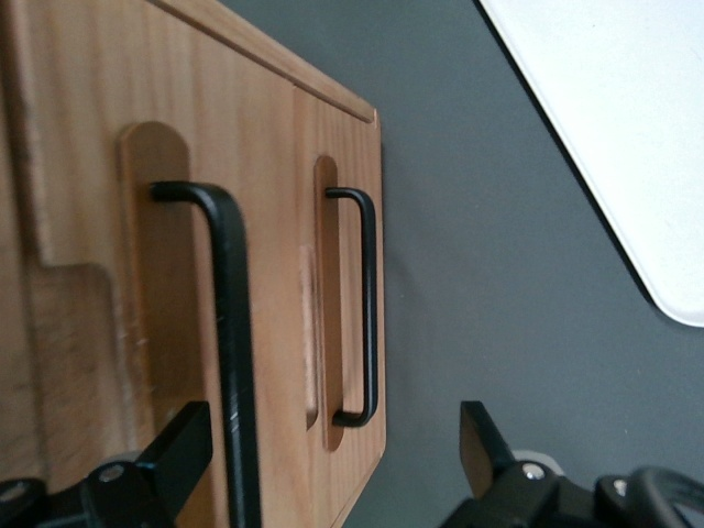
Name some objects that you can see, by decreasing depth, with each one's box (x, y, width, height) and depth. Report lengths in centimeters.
1. white board: [480, 0, 224, 327]; 33.4 cm
2. wooden cabinet: [0, 0, 385, 528]; 13.8 cm

